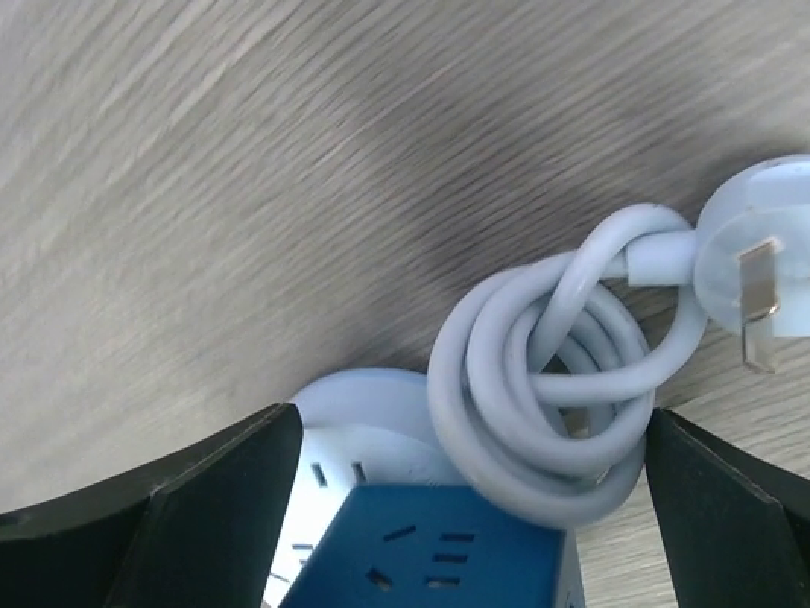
**Question:** For the white plug located at (797, 251) to come late in a sideways sweep across the picture, which side should the sweep start on, right or left?
**Answer:** left

**Question:** A rope from the camera is just long enough to reach the white socket located at (332, 426). Would it reach the white plug located at (797, 251) too?
**Answer:** yes

**Question:** Is the statement 'the white plug located at (797, 251) is to the left of the gripper, as the camera sees it' true or false?
**Answer:** false

**Question:** If you moved straight from the lens to each object at the same pace, which trip, to the white socket located at (332, 426) or the white plug located at (797, 251), would be quicker?
**Answer:** the white plug

**Question:** In a top-to-bottom list of what's in the photo, would the white plug located at (797, 251) be placed ahead of the white socket located at (332, 426)?
**Answer:** yes

